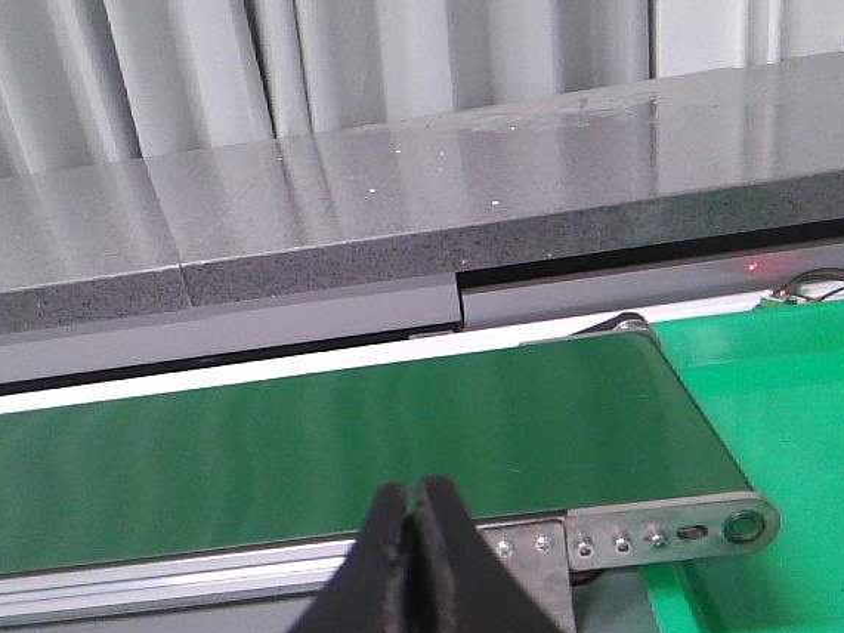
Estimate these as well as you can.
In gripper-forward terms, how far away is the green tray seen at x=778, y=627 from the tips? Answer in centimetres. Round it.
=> I'd say 15 centimetres.
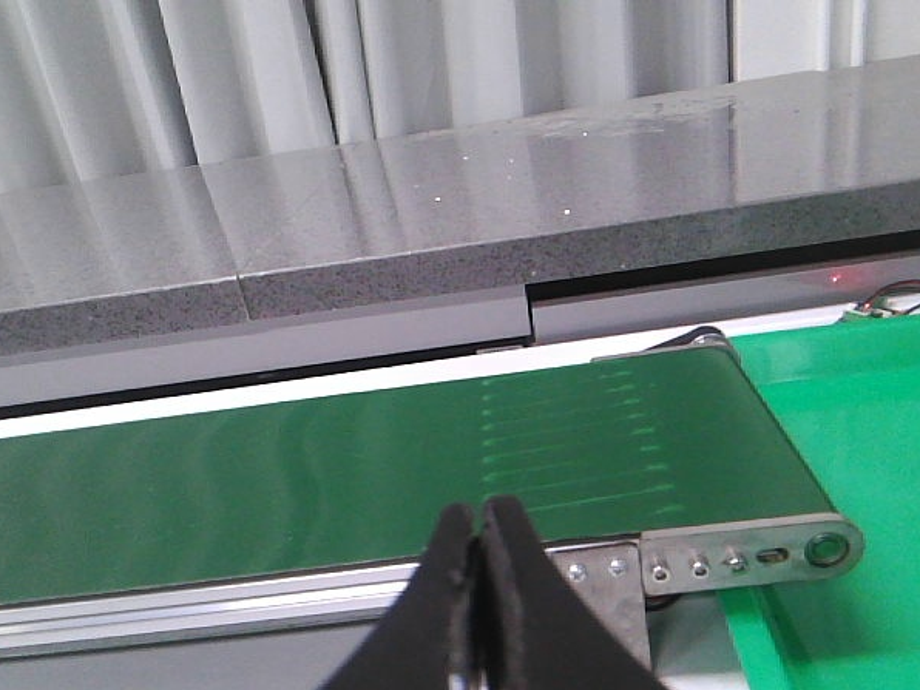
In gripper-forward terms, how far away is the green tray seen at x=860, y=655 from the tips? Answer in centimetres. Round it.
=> I'd say 15 centimetres.
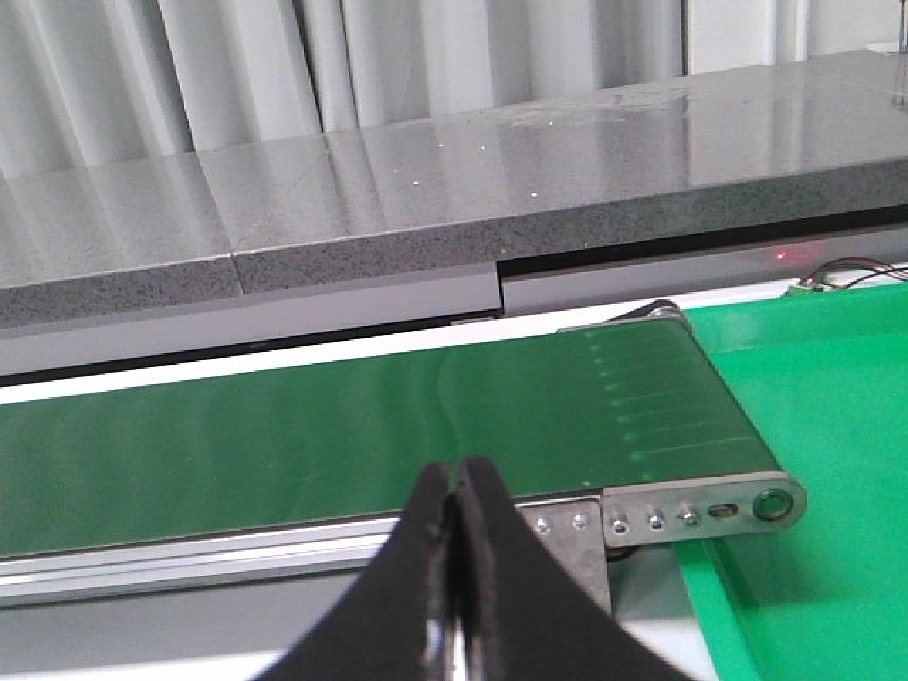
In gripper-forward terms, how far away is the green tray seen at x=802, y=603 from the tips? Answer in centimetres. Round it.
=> I'd say 15 centimetres.
